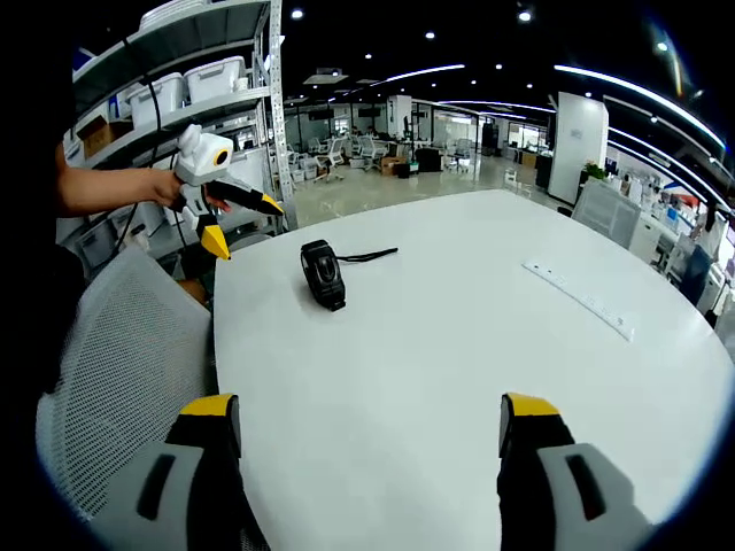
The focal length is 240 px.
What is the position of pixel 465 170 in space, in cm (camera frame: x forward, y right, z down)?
(483.9, 213.9, -258.7)

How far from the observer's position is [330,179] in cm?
434.0

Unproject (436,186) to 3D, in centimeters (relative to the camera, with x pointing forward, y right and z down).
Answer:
(384.7, 111.8, -167.2)

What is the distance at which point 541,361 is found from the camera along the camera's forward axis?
25.9 centimetres

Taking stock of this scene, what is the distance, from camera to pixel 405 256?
0.486m

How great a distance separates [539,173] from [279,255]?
597.3 cm

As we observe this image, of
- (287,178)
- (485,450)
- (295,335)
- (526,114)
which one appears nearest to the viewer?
(485,450)

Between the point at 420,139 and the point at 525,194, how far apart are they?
2733 millimetres

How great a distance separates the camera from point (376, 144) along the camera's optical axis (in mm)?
4647

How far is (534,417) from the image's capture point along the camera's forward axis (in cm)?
7.5

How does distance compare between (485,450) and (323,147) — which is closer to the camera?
(485,450)

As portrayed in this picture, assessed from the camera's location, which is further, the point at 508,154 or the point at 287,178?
the point at 508,154

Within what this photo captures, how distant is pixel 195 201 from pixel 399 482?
393 mm

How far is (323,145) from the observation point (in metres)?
5.052

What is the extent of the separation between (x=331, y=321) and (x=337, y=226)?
352 millimetres

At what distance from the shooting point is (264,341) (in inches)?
12.43

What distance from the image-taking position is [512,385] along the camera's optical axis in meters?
0.239

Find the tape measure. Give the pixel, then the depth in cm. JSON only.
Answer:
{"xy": [323, 274], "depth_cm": 34.4}
